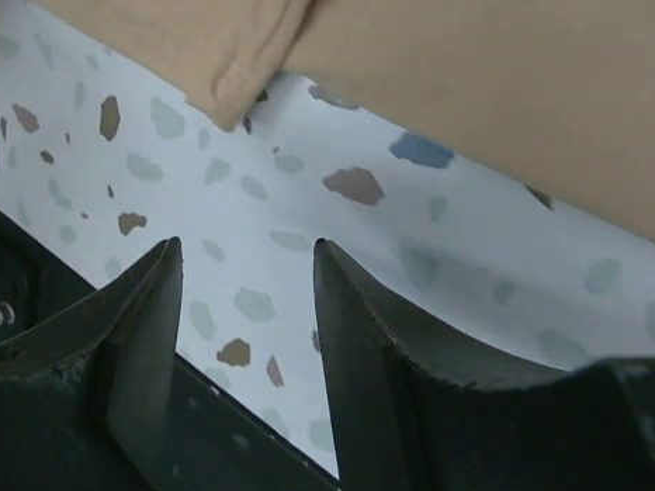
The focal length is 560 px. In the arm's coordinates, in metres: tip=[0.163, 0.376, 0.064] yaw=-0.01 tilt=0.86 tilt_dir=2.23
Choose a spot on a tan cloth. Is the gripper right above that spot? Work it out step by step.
Tan cloth: at (510, 28)
Spot straight below the gripper: (332, 212)
Gap right in the image ≈ 0.051 m
Gap up in the image ≈ 0.060 m
Image right, in the arm's axes = (cos(yaw), sin(yaw)) = (cos(-0.01), sin(-0.01)) = (1.000, -0.010)
Image up, in the arm's axes = (-sin(yaw), cos(yaw)) = (0.010, 1.000)
Move = gap right · image right + gap up · image up = 0.051 · (1.000, -0.010) + 0.060 · (0.010, 1.000) = (0.052, 0.059) m
Target = tip + move = (0.163, 0.376) + (0.052, 0.059) = (0.215, 0.435) m
Distance to move = √(0.052² + 0.059²) = 0.079 m
Lined up (within 0.02 m)? 0.079 ≥ 0.02, so no
